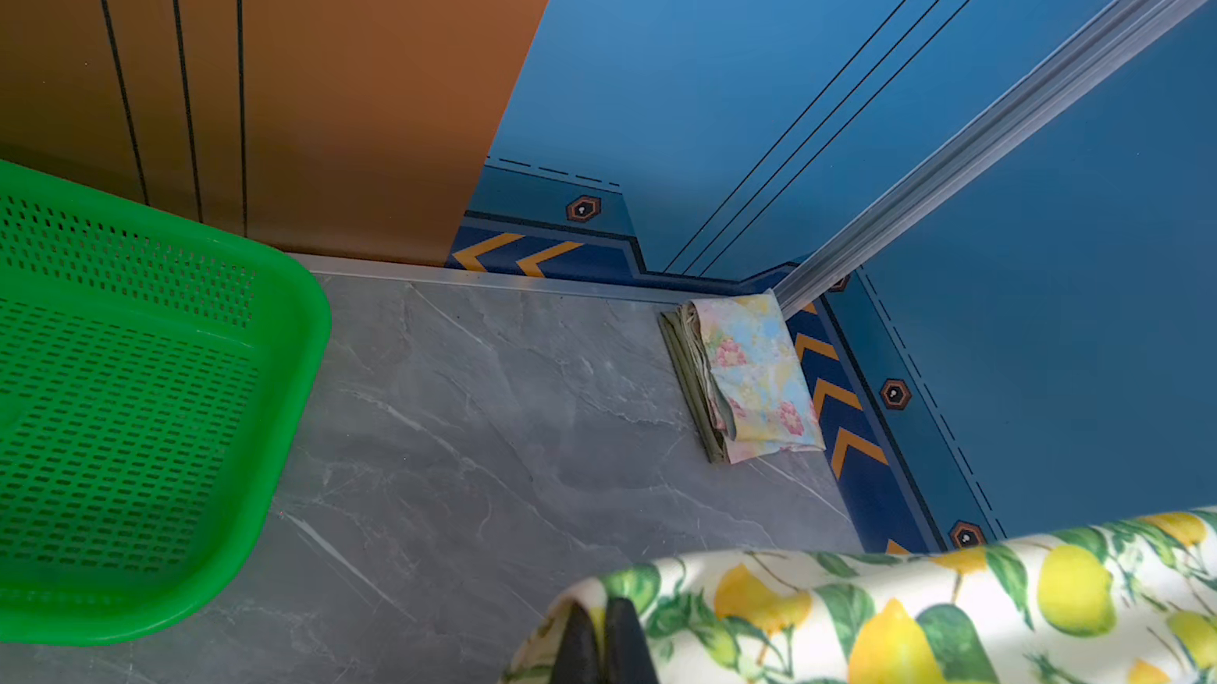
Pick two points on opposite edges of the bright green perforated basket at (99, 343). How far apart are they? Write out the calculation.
Physical span ~ 28.8 cm
Opposite edges: (101, 193), (101, 643)
Span in pixels = 643 - 193 = 450 px
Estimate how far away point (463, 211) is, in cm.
58.1
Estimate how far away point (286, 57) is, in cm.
39.8
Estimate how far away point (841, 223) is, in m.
0.807
